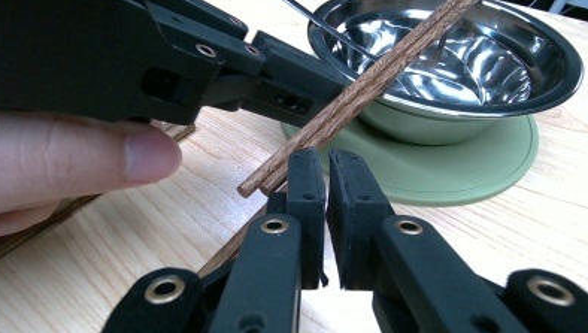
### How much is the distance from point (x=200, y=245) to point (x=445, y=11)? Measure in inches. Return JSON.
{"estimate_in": 7}

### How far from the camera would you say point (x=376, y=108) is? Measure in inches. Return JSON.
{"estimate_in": 6}

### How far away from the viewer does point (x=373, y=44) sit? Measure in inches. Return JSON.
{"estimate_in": 9}

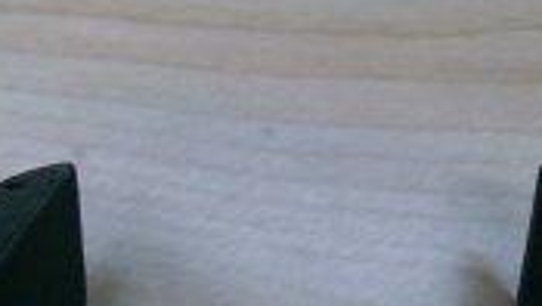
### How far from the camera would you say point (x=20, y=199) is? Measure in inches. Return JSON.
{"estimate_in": 3}

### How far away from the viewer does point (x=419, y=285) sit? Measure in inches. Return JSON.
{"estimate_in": 4}

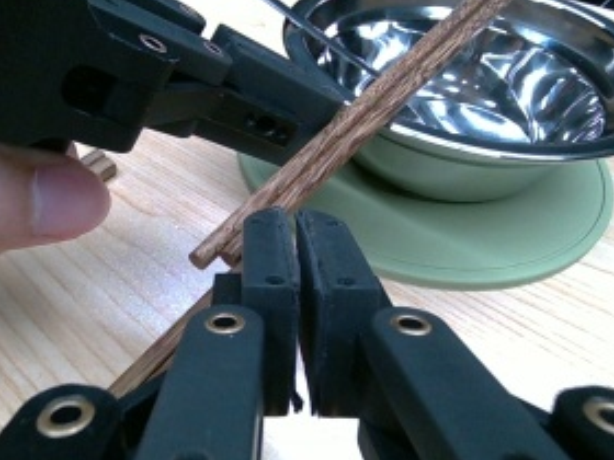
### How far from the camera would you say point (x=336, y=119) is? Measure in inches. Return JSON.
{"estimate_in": 5}

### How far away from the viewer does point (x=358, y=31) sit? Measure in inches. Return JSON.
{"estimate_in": 9}

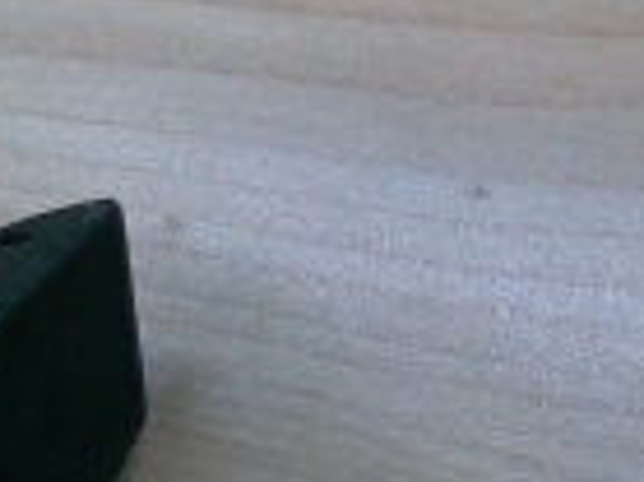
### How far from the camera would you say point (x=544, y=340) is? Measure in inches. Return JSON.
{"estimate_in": 4}

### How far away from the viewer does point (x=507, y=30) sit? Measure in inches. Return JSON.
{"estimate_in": 5}

